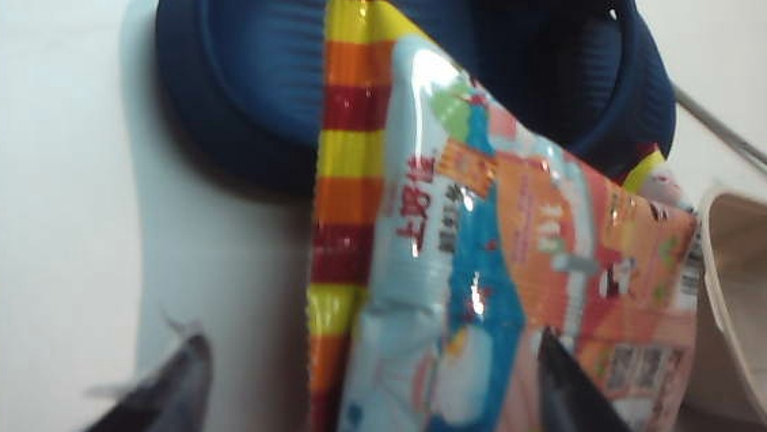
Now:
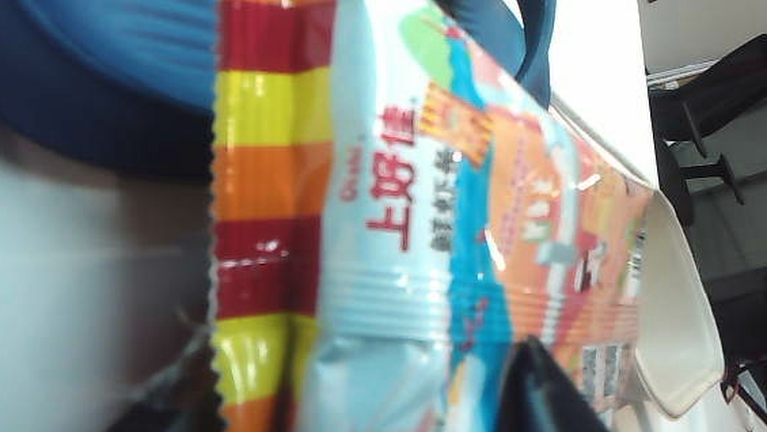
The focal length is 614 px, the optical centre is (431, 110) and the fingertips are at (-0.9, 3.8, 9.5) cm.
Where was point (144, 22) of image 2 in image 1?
[303, 93]
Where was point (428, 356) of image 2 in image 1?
[430, 318]
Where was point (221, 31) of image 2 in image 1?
[324, 105]
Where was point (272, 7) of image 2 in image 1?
[356, 89]
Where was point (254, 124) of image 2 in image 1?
[340, 163]
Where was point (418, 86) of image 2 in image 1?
[439, 141]
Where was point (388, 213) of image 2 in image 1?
[410, 225]
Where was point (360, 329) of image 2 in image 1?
[388, 296]
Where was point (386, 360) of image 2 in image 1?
[404, 318]
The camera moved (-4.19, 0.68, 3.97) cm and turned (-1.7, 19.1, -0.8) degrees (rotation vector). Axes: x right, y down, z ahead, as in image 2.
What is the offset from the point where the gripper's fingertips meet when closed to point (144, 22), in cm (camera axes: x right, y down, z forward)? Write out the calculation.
Match in image 1: (303, 93)
Lens distortion: small
Without the rotation = (303, 93) rotated by (1.7, -19.1, 0.8) degrees = (64, 67)
Shift in x = 64 - 144 = -80 px
Pixels from centre = 64 - 431 = -367 px
Depth = (focal length · move right - pixels from centre · move ahead) / shift = (614 · (-4.19) - (-367) · 3.97) / (-80) = (-2572.66 - (-1456.99)) / (-80) = -1115.67 / (-80) = 13.9 cm
Right of the camera = (x - centre x) · depth / focal length = (144 - 431) · 13.9 / 614 = -6.5 cm
Down from the camera = (y - centre y) · depth / focal length = (22 - 110) · 13.9 / 614 = -2.0 cm
From the fingertips = (right, down, depth) - fingertips = (-6.5, -2.0, 13.9) - (-0.9, 3.8, 9.5) = (-5.6, -5.8, 4.4) cm
Between the fingers? no
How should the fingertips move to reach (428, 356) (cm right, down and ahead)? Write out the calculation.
Match in image 1: (430, 318)
Lens distortion: small
Without the rotation = (430, 318) rotated by (1.7, -19.1, 0.8) degrees = (215, 308)
Shift in x = 215 - 428 = -213 px
Pixels from centre = 215 - 431 = -216 px
Depth = (focal length · move right - pixels from centre · move ahead) / shift = (614 · (-4.19) - (-216) · 3.97) / (-213) = (-2572.66 - (-857.52)) / (-213) = -1715.14 / (-213) = 8.1 cm
Right of the camera = (x - centre x) · depth / focal length = (428 - 431) · 8.1 / 614 = 0.0 cm
Down from the camera = (y - centre y) · depth / focal length = (356 - 110) · 8.1 / 614 = 3.2 cm
From the fingertips = (right, down, depth) - fingertips = (0.0, 3.2, 8.1) - (-0.9, 3.8, 9.5) = (0.9, -0.6, -1.4) cm
Between the fingers? maybe
